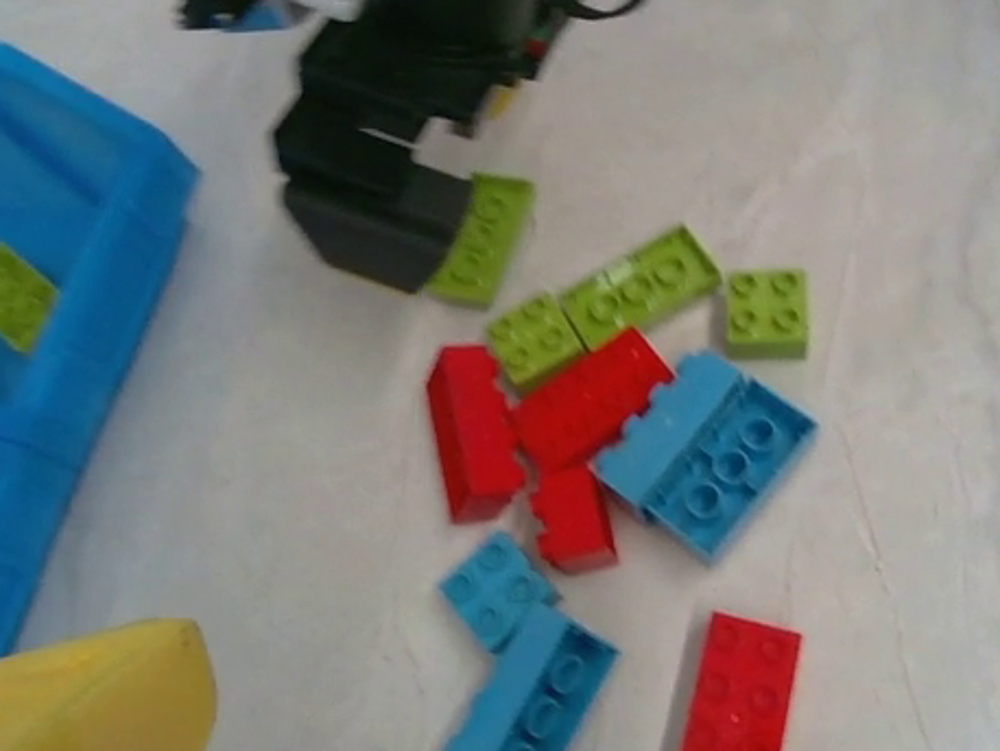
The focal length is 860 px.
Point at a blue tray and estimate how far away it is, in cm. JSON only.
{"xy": [29, 162], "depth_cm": 41.2}
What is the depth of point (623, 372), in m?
0.339
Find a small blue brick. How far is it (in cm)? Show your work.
Pixel: (494, 588)
Opposite edges: (466, 620), (529, 562)
Size in the image = √((529 - 466)² + (620 - 562)²) = 86 px
True size ≈ 3.0 cm
Depth = focal length · true size / size in the image = 860 · 3.0 / 86 = 30.0 cm
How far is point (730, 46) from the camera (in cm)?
42.7
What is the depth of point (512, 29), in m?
0.276
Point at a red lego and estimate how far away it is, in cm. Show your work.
Pixel: (732, 743)
Opposite edges: (690, 713), (782, 733)
Size in the image = √((782 - 690)² + (733 - 713)²) = 94 px
True size ≈ 3.0 cm
Depth = focal length · true size / size in the image = 860 · 3.0 / 94 = 27.4 cm
